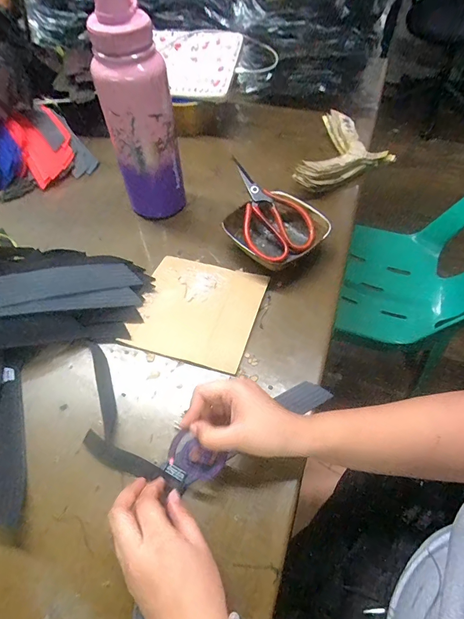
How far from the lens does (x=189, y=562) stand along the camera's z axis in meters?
0.25

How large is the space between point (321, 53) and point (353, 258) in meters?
0.46

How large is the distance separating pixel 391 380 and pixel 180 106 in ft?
3.45

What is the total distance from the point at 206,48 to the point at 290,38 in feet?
0.54

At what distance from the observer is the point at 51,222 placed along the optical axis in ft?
1.99

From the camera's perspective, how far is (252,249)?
517 millimetres

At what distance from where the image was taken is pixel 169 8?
0.85m

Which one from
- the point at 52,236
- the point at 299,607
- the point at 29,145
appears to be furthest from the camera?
the point at 29,145

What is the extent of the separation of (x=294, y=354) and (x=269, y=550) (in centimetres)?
21.2

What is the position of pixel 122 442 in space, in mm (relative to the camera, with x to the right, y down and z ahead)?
(-114, 141, 355)

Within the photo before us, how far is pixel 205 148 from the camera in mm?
770

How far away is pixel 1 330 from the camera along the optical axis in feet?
1.35

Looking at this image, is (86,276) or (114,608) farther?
(86,276)

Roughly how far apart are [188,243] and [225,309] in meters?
0.15

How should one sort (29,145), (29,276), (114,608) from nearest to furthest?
(114,608)
(29,276)
(29,145)

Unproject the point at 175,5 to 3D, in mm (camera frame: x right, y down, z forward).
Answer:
(-120, -640, 840)

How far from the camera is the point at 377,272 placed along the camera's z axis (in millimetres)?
960

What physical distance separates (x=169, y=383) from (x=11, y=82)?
57.5 cm

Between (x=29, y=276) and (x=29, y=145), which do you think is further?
(x=29, y=145)

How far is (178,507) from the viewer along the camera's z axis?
30.3 centimetres

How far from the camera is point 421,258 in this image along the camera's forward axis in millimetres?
950

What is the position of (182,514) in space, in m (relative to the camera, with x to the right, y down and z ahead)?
(-0.044, 0.186, 0.297)

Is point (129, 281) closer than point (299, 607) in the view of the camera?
No
